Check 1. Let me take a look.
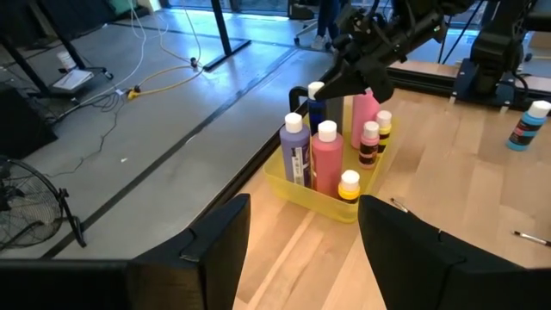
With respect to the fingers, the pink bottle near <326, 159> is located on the right.
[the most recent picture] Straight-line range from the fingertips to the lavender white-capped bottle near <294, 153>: 35.1cm.
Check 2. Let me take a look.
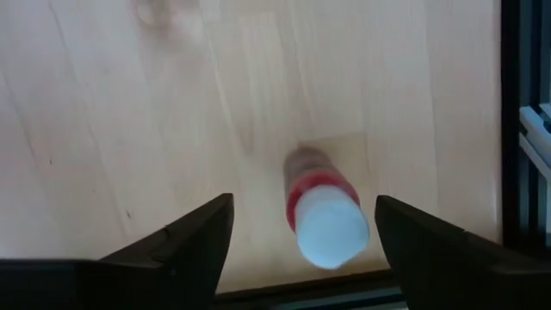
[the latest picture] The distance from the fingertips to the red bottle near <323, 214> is 1.1cm.
